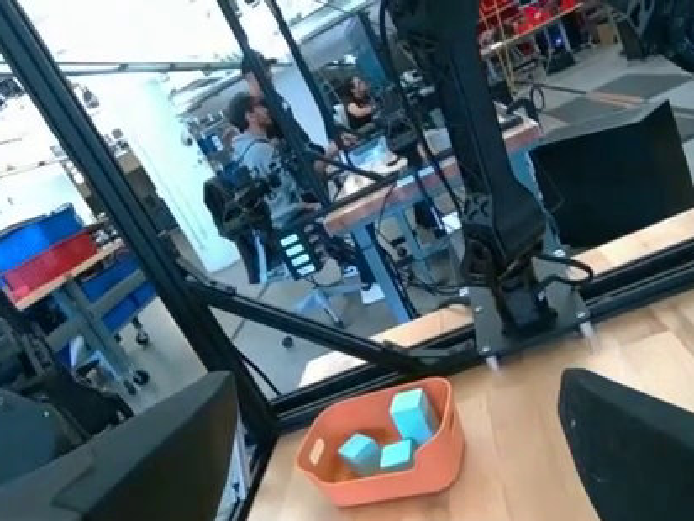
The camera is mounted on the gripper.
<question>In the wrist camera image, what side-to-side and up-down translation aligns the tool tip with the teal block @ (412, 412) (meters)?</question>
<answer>Right: 0.041 m / down: 0.219 m.</answer>
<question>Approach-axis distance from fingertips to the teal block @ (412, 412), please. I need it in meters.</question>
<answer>0.335 m.</answer>
